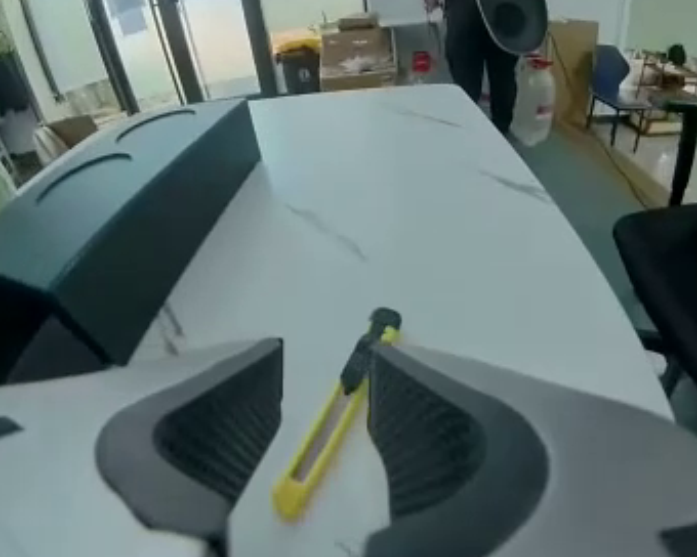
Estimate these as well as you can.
I'd like to know which is nearer the camera: pixel (x=322, y=19) or pixel (x=583, y=281). Answer in a sentence. Answer: Weighing pixel (x=322, y=19) against pixel (x=583, y=281) for camera distance, the nearer is pixel (x=583, y=281).
Compared to pixel (x=343, y=287), how much farther from the lens is pixel (x=349, y=134)? Answer in a sentence. Answer: Pixel (x=349, y=134) is farther from the camera than pixel (x=343, y=287) by 5.5 inches.
I'm checking: pixel (x=68, y=62) further than 40 inches from the camera? True or false? Answer: True
What depth would a depth sensor at the camera report for pixel (x=562, y=60)? Tell me briefly. Answer: The camera is separated from pixel (x=562, y=60) by 72.0 inches.
What's the depth of pixel (x=310, y=353) in this frame? Answer in a sentence. Answer: The distance between the camera and pixel (x=310, y=353) comes out to 6.3 inches.
